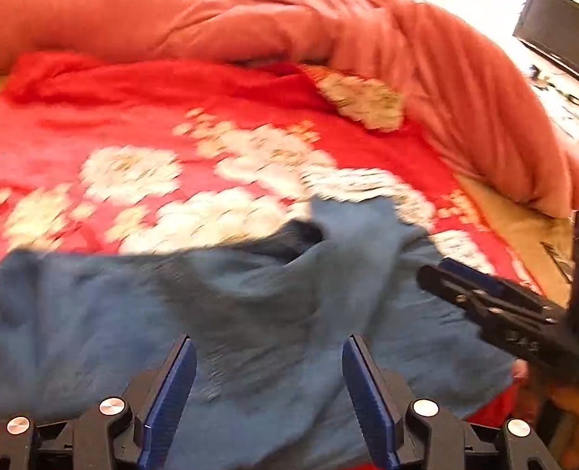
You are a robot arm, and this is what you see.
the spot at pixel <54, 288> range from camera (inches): 6.5
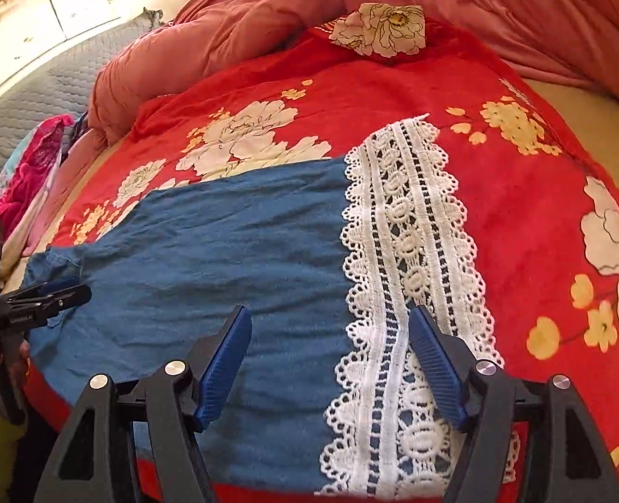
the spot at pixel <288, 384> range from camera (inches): 4.4
